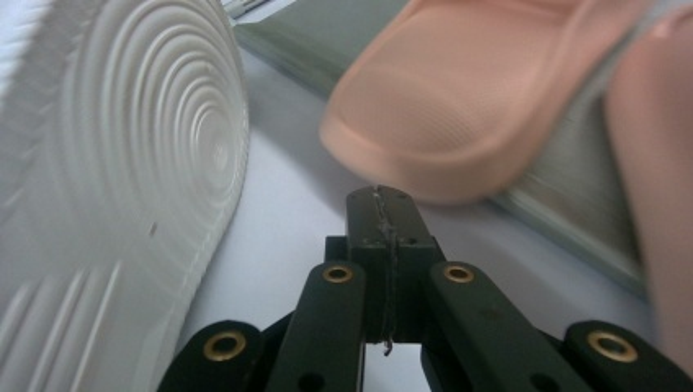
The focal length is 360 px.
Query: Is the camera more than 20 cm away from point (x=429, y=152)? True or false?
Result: false
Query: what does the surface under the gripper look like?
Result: it's a plain, smooth whitish surface.
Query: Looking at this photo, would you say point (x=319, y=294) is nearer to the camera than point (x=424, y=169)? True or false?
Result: true
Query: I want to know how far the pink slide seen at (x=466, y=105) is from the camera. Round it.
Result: The depth of the pink slide seen at (x=466, y=105) is 14 cm.
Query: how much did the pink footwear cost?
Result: i can't tell the price from the photo.
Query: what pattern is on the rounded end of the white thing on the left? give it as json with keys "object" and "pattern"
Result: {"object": "white thing on the left", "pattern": "concentric rings"}
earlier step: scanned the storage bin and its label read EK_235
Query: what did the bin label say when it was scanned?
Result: it read EK_235
